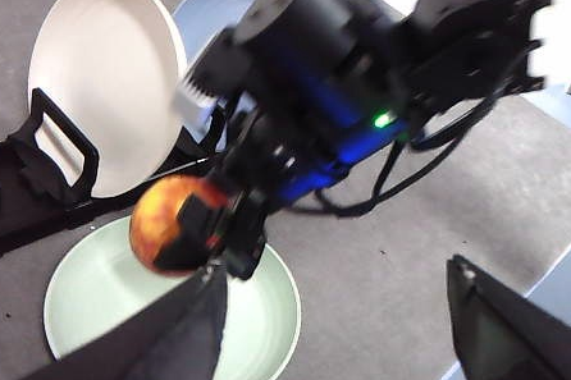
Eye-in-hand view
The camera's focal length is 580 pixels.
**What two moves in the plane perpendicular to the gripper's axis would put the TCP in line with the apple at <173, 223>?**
9.2 cm to the left / 7.6 cm down

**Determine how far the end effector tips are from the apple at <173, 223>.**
21.3 cm

